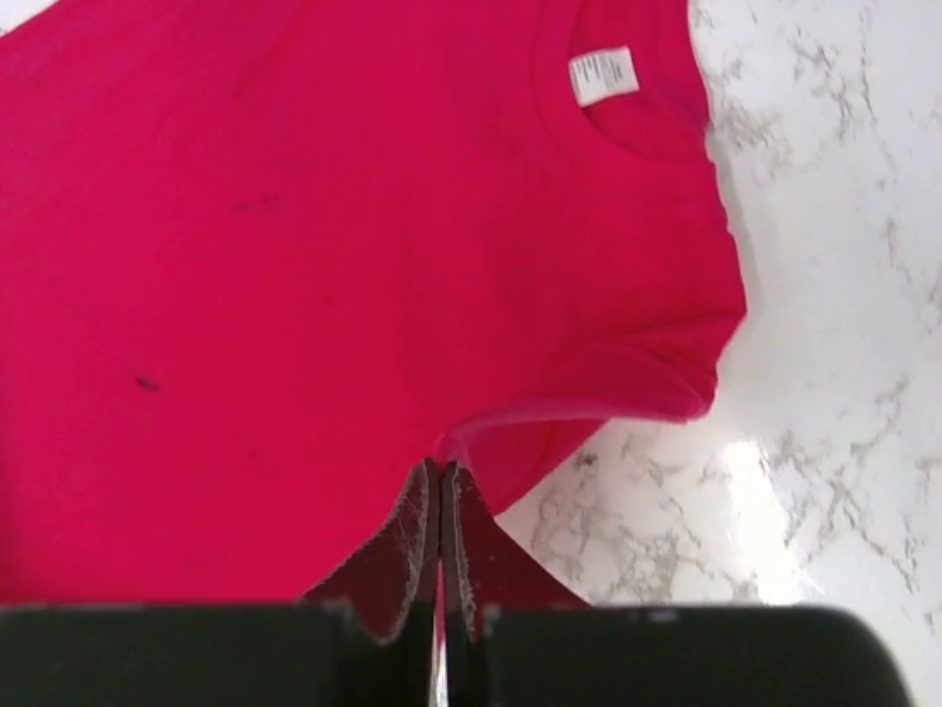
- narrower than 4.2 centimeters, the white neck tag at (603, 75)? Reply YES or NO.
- YES
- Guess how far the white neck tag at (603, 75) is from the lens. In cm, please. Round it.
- 33 centimeters
